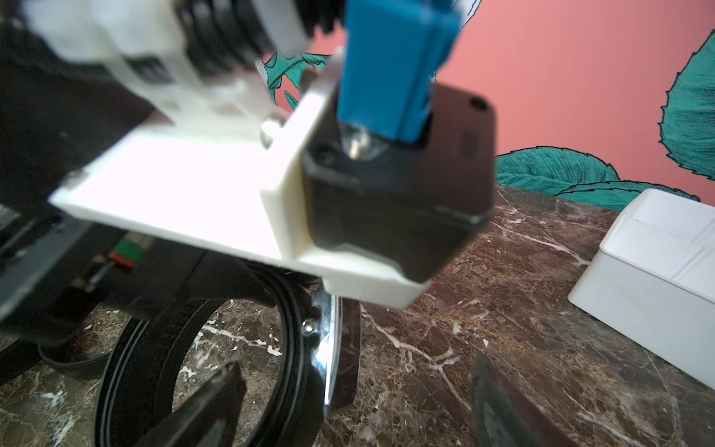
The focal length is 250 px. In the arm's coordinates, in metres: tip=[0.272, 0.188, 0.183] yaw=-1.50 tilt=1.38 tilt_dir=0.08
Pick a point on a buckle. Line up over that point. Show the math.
Buckle: pixel (333, 348)
Where the gripper would land: (355, 372)
Error right in the image ≈ -0.009 m
Error up in the image ≈ 0.007 m
Image right, in the arm's axes = (cos(yaw), sin(yaw)) = (cos(-1.50), sin(-1.50)) = (0.071, -0.997)
Image up, in the arm's axes = (-sin(yaw), cos(yaw)) = (0.997, 0.071)
Move = error right × image right + error up × image up = -0.009 × (0.071, -0.997) + 0.007 × (0.997, 0.071) = (0.006, 0.009) m
New position = tip + move = (0.272, 0.188) + (0.006, 0.009) = (0.278, 0.197) m
Distance to move = √(0.006² + 0.009²) = 0.011 m
Lined up already (within 0.02 m)? 0.011 < 0.02, so yes
